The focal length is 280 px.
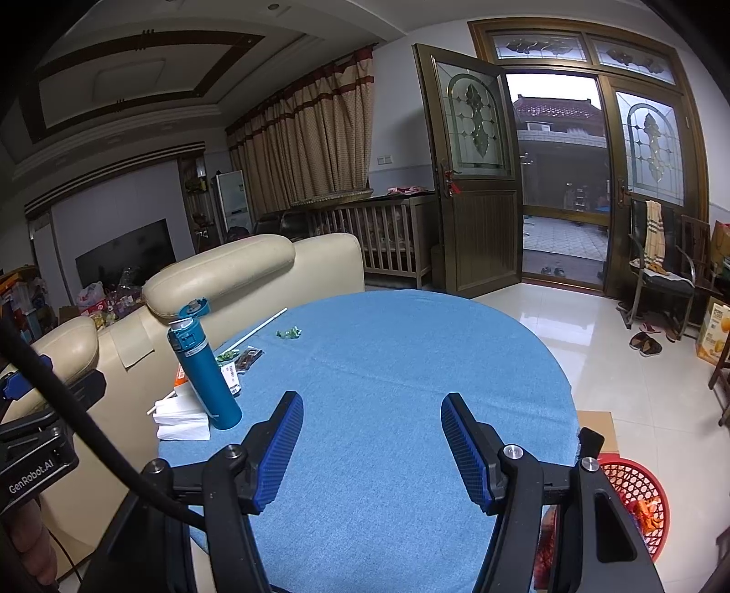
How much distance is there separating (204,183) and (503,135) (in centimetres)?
423.1

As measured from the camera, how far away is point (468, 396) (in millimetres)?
464

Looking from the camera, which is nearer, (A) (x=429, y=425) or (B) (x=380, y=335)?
(A) (x=429, y=425)

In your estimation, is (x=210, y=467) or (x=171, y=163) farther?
(x=171, y=163)

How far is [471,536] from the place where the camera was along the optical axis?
242 mm

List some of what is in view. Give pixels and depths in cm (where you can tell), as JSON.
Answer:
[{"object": "white straw", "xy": [260, 326], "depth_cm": 83.6}, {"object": "teal flask", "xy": [205, 370], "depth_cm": 41.2}, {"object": "chair", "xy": [662, 278]}, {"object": "blue cloth", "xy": [402, 365], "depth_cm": 58.2}, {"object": "crumpled green wrapper", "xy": [289, 333], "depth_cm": 76.5}, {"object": "cardboard sheet", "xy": [598, 429]}]

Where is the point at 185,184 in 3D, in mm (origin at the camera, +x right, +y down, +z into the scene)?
(-2874, -2150, 3326)

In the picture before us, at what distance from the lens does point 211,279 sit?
0.71 meters

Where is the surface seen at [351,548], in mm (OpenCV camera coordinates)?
(-21, 271, 255)

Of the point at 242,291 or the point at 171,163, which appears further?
the point at 171,163

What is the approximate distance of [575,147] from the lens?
170.0cm

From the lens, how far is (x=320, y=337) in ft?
2.41

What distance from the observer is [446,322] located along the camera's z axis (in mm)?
722

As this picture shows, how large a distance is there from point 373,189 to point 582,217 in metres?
2.24

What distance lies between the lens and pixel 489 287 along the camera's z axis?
2.29m

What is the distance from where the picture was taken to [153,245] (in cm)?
303.3

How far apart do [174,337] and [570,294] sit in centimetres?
278.5

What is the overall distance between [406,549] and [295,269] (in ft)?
2.96
